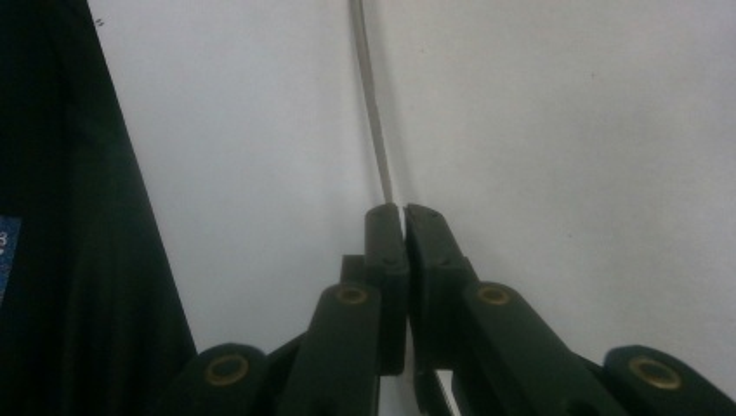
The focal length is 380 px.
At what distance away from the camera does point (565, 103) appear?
12.7 cm

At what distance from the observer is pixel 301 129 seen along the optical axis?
12.7 cm

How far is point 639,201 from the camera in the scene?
122mm

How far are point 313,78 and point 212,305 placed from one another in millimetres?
82

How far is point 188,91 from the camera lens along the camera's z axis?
5.11 inches

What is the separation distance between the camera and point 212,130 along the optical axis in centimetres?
12.8

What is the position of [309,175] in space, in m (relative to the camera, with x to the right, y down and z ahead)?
(-0.019, -0.011, 0.125)

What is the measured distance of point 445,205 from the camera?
0.12 m

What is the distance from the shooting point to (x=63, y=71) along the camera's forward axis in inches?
7.14

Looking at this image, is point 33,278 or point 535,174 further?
point 33,278

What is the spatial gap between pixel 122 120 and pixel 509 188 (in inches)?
5.24

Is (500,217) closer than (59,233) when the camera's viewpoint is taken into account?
Yes

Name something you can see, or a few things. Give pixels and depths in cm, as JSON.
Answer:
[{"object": "thin metal utensil", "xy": [372, 111], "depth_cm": 12.7}]

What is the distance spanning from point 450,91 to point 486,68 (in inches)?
0.60

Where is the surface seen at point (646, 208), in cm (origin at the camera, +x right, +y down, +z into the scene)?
(9.0, 0.0, 12.1)

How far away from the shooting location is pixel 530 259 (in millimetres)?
120

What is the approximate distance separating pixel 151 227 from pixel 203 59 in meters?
0.06
